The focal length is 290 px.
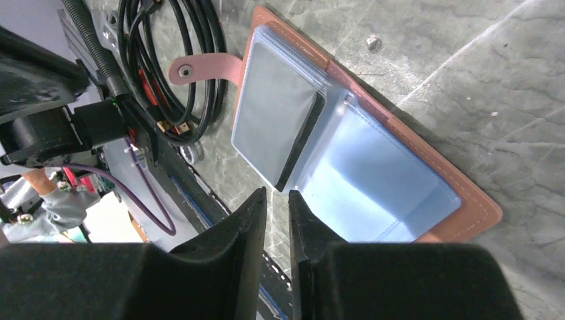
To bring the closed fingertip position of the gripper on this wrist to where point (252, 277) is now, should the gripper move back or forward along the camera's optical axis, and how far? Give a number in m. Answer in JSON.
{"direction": "back", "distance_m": 0.055}

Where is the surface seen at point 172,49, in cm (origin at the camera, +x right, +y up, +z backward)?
(-10.8, 10.3, -27.1)

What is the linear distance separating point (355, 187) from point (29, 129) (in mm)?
419

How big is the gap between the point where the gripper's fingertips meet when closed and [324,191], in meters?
0.037

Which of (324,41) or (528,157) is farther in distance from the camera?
(324,41)

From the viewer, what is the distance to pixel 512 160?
10.6 centimetres

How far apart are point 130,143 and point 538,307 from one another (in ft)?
1.916

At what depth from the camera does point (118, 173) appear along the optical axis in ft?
2.529

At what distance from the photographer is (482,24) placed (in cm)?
9.7

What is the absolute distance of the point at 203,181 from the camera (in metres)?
0.345

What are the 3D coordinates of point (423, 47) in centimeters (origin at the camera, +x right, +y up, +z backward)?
(5.3, 4.4, -11.3)

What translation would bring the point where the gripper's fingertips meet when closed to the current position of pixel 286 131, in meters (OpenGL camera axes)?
(0.005, 0.035, -0.022)

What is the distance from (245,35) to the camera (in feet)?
0.614

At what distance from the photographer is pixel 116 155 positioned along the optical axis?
27.14 inches

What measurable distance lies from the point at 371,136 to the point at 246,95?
86 millimetres

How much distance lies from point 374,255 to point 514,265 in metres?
0.125

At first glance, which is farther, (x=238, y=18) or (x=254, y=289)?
(x=238, y=18)

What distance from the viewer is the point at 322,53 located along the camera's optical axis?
0.148 meters

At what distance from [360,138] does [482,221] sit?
0.060 meters

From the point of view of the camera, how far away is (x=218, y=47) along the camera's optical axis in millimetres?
207

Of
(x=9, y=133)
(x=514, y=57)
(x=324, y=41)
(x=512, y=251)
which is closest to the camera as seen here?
(x=514, y=57)

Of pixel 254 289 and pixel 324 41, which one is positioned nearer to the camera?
pixel 254 289

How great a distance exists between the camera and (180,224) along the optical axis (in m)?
0.487

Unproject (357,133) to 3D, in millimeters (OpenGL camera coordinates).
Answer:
(34, 12, -140)

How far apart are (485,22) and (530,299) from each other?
0.112 metres

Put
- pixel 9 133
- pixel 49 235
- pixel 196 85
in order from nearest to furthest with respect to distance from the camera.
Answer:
1. pixel 196 85
2. pixel 9 133
3. pixel 49 235

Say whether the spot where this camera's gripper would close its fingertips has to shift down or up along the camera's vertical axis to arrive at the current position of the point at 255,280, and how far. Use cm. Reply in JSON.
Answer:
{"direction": "down", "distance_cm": 2.4}
